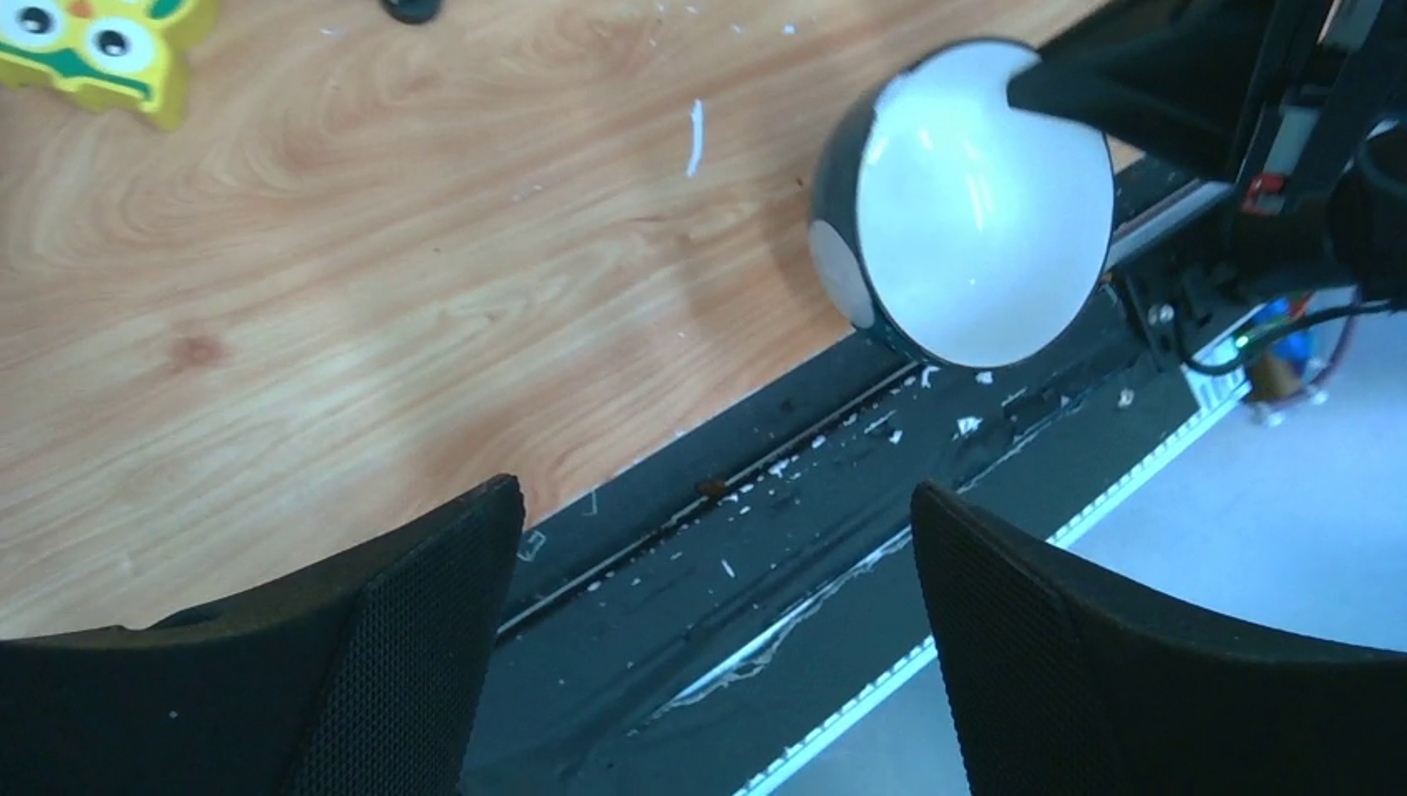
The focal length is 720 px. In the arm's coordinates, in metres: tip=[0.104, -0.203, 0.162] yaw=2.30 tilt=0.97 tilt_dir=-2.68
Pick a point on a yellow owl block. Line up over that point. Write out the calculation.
Yellow owl block: at (100, 48)
Spot straight below the gripper: (577, 465)
Error right in the image ~ -0.158 m
Error up in the image ~ 0.129 m
Image right, in the arm's axes = (cos(yaw), sin(yaw)) = (cos(2.30), sin(2.30)) = (-0.666, 0.746)
Image up, in the arm's axes = (-sin(yaw), cos(yaw)) = (-0.746, -0.666)
Move = error right * image right + error up * image up = -0.158 * (-0.666, 0.746) + 0.129 * (-0.746, -0.666) = (0.009, -0.204) m
New position = tip + move = (0.104, -0.203) + (0.009, -0.204) = (0.113, -0.407) m
Distance to move = sqrt(0.009**2 + (-0.204)**2) = 0.204 m
Already lined up (within 0.02 m)? 0.204 >= 0.02, so no
